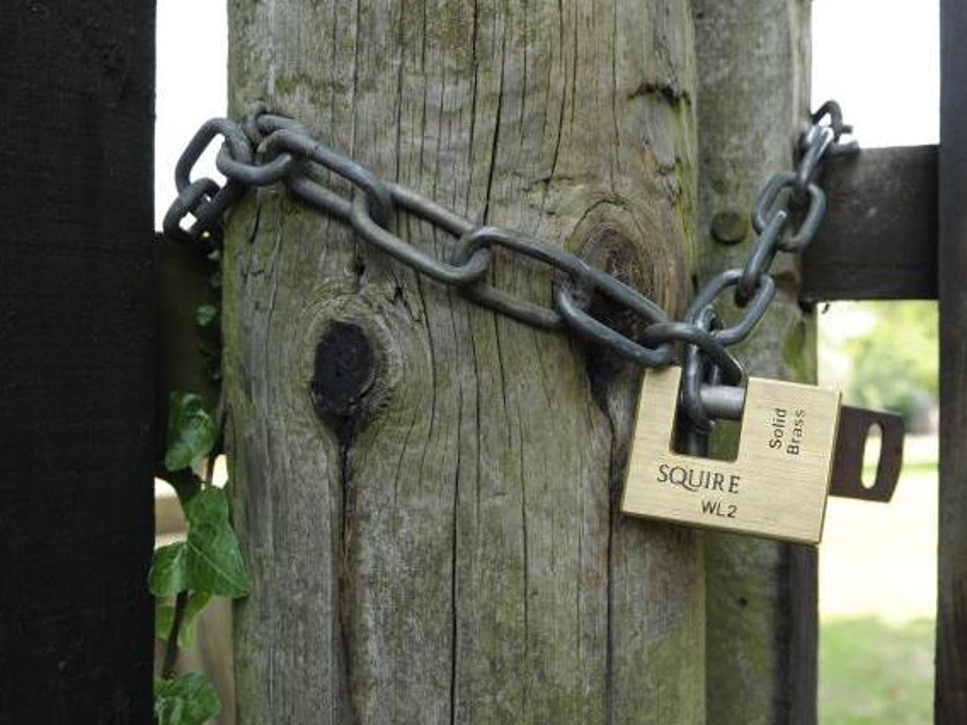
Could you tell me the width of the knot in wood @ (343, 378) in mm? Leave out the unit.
21

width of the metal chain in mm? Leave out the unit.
27

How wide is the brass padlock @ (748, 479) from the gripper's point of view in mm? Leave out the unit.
71

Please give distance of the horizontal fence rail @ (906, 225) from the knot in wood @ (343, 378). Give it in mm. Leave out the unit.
273

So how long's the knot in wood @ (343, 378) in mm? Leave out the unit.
42

